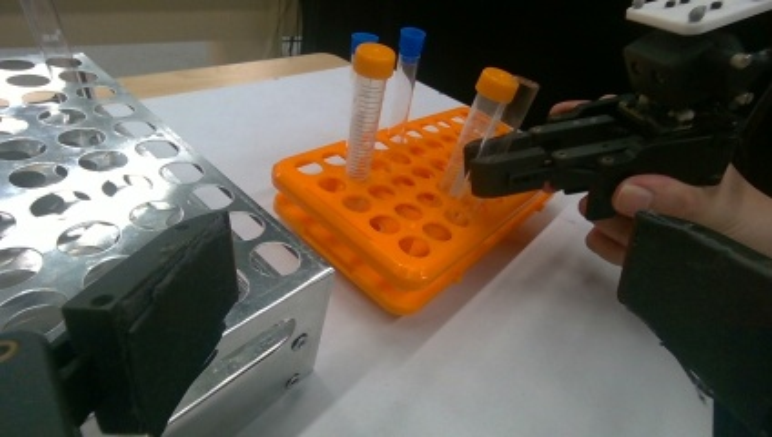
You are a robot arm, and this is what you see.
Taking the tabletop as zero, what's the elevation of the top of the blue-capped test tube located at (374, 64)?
around 13.0 cm

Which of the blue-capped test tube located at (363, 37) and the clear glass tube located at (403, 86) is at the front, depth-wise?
the blue-capped test tube

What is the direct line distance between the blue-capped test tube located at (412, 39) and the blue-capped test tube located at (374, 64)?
around 7.1 cm

